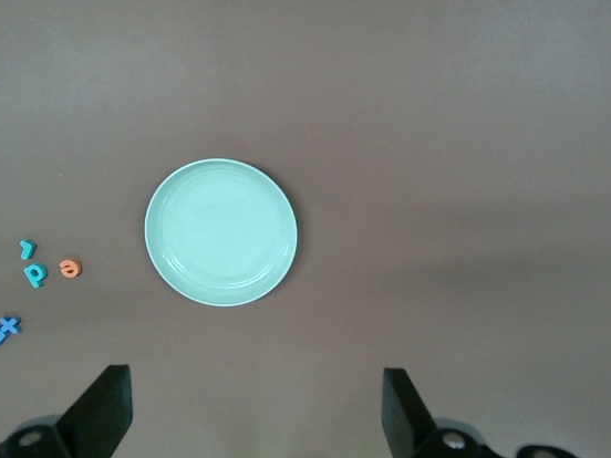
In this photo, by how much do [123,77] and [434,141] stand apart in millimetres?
401

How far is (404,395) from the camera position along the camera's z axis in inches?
5.06

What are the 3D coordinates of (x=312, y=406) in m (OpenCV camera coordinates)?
(0.011, 0.266, 0.644)

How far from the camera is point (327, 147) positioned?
0.55 meters

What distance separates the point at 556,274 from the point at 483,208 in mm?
142

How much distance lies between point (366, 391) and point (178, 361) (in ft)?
0.92

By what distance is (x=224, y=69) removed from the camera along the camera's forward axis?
524 millimetres

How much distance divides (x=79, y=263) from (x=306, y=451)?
0.44 meters

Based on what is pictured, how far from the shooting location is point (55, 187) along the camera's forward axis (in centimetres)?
56.0

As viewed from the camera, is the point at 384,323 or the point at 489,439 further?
the point at 489,439

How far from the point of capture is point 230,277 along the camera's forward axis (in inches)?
23.14

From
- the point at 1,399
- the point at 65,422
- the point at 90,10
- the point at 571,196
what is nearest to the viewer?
the point at 65,422

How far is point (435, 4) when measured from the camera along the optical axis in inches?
20.00

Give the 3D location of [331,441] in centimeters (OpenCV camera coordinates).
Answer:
(4.0, 32.6, 66.0)

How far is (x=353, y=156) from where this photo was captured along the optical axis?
0.55 meters

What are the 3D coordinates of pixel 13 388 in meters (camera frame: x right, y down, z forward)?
(-0.446, 0.245, 0.636)

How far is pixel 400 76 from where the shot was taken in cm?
52.8

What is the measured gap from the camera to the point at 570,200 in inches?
22.36

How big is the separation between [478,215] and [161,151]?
16.74 inches

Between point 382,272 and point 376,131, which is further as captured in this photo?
point 382,272

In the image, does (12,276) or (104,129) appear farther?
(12,276)

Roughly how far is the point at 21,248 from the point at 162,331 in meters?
0.23

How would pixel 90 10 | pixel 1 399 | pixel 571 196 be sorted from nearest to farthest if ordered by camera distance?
pixel 90 10, pixel 571 196, pixel 1 399
